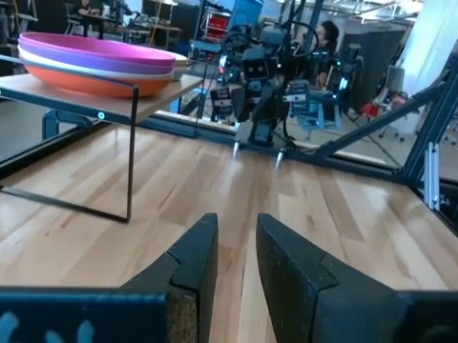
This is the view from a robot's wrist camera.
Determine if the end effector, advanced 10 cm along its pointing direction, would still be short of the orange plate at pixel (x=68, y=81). yes
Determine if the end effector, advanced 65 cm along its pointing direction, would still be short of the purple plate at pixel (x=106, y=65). no
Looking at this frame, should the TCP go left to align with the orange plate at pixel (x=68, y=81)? yes
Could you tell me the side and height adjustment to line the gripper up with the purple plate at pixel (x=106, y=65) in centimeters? left 13.0; up 5.3
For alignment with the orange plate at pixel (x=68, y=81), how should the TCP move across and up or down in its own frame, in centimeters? left 17.3; up 3.6
